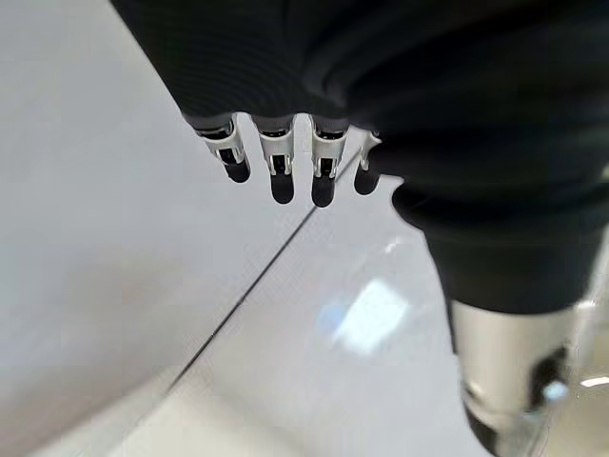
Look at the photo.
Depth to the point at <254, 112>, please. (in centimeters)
approximately 6.9 centimeters
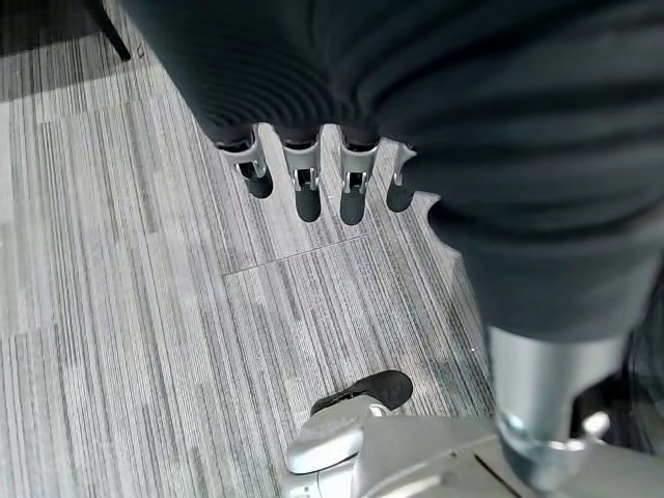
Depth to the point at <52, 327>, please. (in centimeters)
approximately 56.0 centimeters
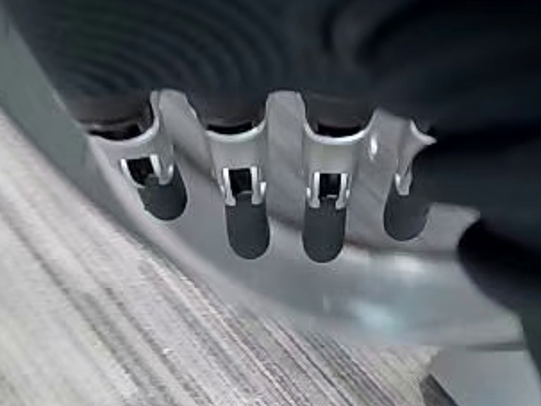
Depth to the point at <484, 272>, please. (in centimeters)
approximately 7.0 centimeters
